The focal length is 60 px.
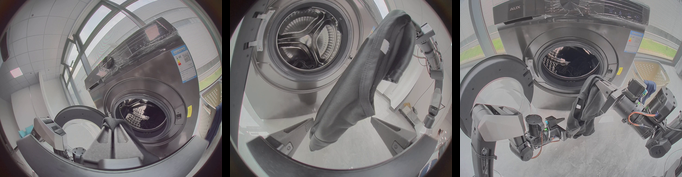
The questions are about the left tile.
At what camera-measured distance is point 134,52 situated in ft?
0.591

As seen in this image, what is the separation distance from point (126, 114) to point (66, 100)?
148.91 inches

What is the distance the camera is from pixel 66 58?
2.125 meters

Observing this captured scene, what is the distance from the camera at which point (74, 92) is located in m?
2.491

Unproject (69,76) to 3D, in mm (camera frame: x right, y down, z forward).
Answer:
(-1980, -553, 2494)

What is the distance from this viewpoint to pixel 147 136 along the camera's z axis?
0.883 ft

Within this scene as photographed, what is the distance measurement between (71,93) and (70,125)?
11.080ft

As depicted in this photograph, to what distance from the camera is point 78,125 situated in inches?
11.95

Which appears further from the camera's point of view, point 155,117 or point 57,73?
point 57,73

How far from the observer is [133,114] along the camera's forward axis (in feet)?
1.984

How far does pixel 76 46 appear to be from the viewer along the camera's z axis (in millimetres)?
1448

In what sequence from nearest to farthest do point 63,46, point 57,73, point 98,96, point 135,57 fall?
point 135,57, point 98,96, point 63,46, point 57,73

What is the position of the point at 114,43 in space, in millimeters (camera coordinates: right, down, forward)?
(51, -862, 993)

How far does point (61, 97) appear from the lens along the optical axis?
286.0 centimetres

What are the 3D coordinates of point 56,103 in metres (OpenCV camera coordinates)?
(-3.026, 0.855, 2.542)

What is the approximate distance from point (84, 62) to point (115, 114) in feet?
5.223

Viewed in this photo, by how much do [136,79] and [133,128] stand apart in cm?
36.1

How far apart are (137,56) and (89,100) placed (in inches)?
81.23

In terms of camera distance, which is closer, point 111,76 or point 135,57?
point 135,57

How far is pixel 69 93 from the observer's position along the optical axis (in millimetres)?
3221

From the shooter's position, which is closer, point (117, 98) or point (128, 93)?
point (128, 93)

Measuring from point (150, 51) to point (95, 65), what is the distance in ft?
4.690

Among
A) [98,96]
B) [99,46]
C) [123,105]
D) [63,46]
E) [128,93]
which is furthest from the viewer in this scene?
[63,46]
